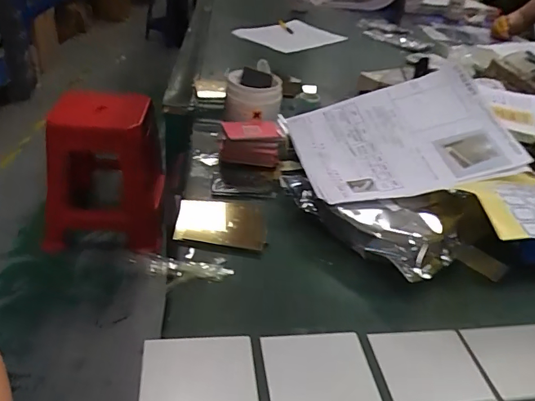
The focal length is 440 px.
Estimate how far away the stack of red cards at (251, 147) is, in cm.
70.8
